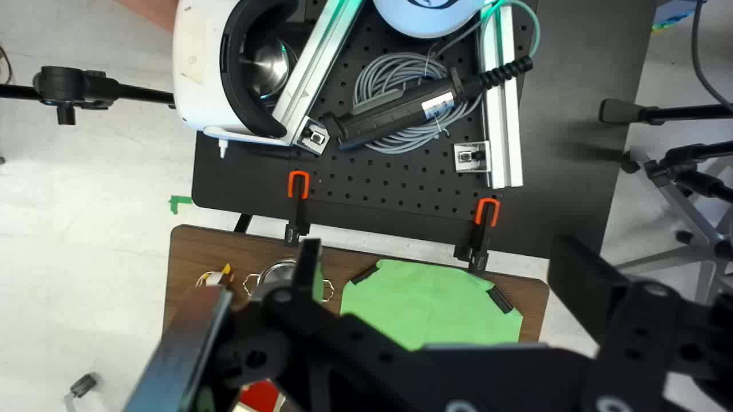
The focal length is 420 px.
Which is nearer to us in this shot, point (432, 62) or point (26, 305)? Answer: point (432, 62)
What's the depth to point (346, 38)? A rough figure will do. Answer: 546 mm
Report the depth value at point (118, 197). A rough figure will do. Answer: 1419 mm
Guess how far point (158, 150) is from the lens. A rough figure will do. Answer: 1383 mm
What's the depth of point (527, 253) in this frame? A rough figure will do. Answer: 608 mm
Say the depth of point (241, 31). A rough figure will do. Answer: 423 mm
